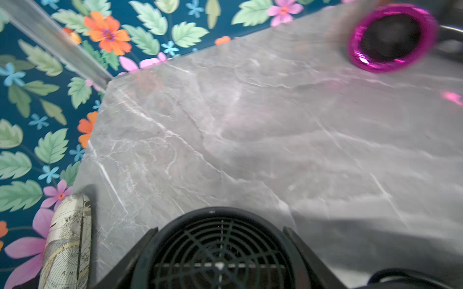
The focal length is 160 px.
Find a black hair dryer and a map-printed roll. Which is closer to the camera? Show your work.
Black hair dryer: at (220, 254), depth ≈ 7.1 cm
Map-printed roll: at (67, 240), depth ≈ 21.9 cm
Compare the depths: 7.1 < 21.9
Answer: black hair dryer
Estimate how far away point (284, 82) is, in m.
0.261
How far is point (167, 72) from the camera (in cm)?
36.7
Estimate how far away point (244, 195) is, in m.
0.208
